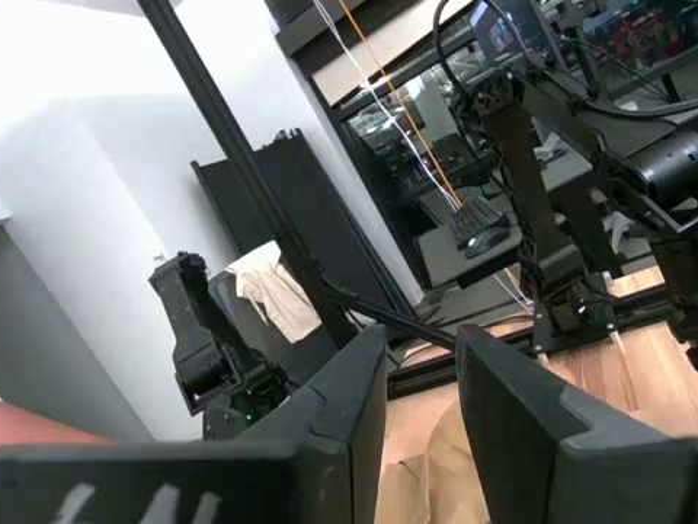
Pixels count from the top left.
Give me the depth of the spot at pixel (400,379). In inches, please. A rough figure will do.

Approximately 34 in

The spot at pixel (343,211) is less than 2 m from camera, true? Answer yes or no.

No

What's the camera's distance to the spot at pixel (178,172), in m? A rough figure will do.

Approximately 3.38 m

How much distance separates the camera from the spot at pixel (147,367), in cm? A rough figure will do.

Approximately 353 cm

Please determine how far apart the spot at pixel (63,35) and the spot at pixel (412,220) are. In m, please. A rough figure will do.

Approximately 2.66 m

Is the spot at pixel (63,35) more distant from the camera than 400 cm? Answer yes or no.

No

